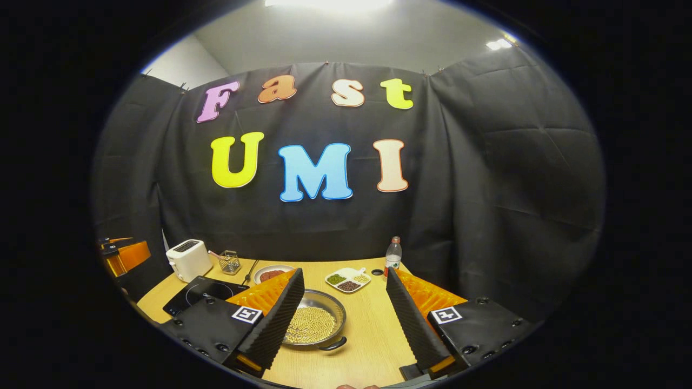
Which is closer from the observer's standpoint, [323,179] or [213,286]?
[213,286]

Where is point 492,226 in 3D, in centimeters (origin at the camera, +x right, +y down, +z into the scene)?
(66.6, 14.5, 58.4)

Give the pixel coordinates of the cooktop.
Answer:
(203, 292)

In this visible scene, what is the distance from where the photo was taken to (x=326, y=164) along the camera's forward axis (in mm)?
835

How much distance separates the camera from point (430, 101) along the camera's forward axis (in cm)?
90.6

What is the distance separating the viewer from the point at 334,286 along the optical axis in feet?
1.971

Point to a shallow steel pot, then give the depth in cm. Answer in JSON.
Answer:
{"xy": [316, 323], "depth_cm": 39.4}

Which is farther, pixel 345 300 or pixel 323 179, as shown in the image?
pixel 323 179

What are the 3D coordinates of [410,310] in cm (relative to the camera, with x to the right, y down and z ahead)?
(3.6, 7.4, 7.6)

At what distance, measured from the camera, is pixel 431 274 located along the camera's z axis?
2.952 ft

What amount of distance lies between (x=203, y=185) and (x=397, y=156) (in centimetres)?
111.1

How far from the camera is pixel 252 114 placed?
29.44 inches

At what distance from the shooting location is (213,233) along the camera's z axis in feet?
2.483

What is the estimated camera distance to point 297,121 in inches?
31.33

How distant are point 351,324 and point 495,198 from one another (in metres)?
0.822

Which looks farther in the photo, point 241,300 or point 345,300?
point 345,300

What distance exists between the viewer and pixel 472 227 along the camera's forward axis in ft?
2.259

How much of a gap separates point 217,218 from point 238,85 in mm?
936

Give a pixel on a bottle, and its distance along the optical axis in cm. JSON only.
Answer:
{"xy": [393, 254], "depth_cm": 61.7}

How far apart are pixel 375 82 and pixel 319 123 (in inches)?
20.14
